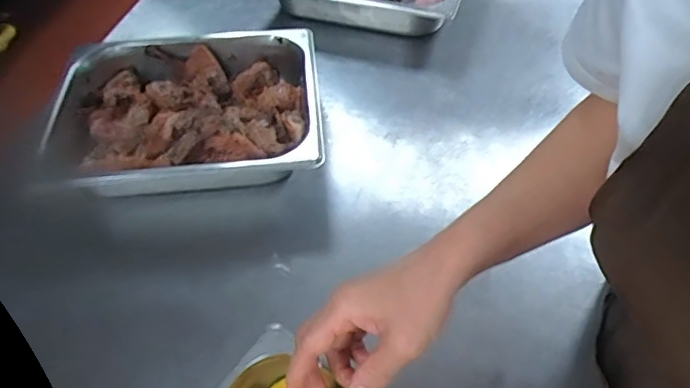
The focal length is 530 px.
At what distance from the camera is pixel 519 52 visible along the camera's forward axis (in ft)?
2.641

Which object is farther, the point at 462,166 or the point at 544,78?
the point at 544,78

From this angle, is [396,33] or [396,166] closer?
[396,166]

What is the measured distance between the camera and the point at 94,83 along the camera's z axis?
2.303ft

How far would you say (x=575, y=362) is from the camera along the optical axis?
49.6cm

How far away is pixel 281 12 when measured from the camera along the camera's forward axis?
0.877m

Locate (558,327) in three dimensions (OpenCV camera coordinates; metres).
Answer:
(0.208, 0.130, 0.518)

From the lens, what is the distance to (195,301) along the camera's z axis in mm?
546

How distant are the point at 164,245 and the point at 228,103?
21.3cm

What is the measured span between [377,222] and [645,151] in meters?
0.374

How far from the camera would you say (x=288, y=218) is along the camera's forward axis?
1.991ft

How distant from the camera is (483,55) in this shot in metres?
0.800

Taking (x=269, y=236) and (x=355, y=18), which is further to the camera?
(x=355, y=18)

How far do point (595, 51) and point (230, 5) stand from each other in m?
0.679

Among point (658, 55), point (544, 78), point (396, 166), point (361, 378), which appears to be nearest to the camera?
point (658, 55)

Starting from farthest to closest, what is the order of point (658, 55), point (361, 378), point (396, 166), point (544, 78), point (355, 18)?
point (355, 18)
point (544, 78)
point (396, 166)
point (361, 378)
point (658, 55)

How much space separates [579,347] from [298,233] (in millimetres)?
305

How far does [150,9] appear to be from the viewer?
832mm

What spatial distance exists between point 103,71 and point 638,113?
661 mm

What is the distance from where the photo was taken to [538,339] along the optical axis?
51.2 cm

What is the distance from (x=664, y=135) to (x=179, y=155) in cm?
50.7

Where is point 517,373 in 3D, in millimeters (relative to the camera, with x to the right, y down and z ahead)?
(160, 167, 493)

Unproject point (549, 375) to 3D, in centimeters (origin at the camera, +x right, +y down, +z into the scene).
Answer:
(18.9, 16.8, 49.1)
